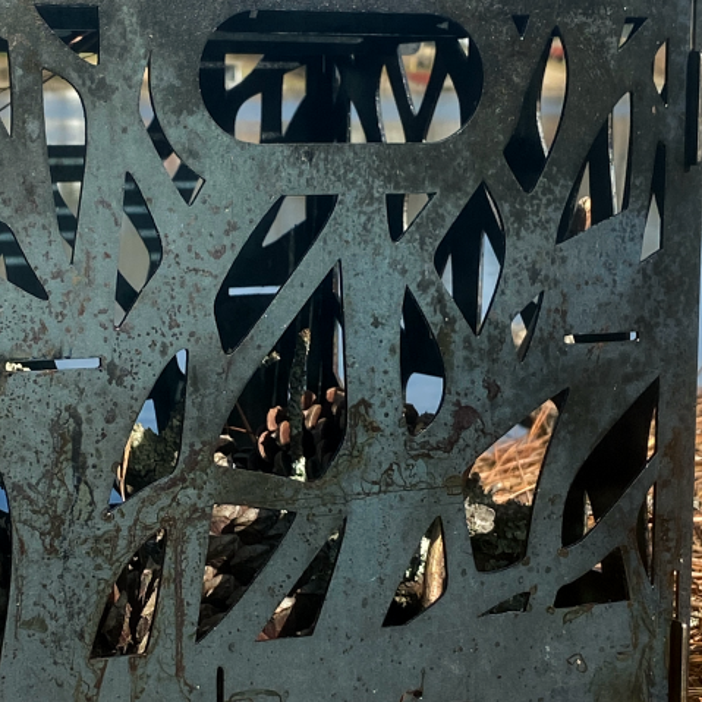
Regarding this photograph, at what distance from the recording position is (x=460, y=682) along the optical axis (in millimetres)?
2032

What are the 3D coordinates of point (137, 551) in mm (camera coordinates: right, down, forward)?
(-281, 264, 1976)

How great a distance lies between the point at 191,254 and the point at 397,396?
1.10 feet

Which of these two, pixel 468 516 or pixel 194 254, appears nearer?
pixel 194 254

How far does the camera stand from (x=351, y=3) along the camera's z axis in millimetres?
1887

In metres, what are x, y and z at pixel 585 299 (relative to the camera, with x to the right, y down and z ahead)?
(0.31, -0.07, 2.07)

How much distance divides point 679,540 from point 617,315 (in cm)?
34

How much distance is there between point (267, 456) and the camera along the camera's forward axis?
2.53 meters

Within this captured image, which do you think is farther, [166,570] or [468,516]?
[468,516]

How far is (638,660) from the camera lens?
2176 millimetres

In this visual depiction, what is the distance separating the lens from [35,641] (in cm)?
177

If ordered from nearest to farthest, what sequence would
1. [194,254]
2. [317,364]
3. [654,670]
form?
[194,254]
[654,670]
[317,364]

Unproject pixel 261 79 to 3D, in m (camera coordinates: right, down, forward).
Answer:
(-0.16, -0.47, 2.68)

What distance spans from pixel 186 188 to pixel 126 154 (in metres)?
1.03

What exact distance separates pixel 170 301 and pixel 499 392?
47 centimetres

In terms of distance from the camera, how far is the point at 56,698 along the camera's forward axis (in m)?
1.79

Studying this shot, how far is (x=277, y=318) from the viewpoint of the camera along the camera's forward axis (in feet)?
6.16

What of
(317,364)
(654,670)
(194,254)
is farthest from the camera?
(317,364)

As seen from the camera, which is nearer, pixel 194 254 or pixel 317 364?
pixel 194 254

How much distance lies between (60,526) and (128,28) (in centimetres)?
59

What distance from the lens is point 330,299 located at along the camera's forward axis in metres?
2.75

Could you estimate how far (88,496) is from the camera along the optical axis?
1784mm

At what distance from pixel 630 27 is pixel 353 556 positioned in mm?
887
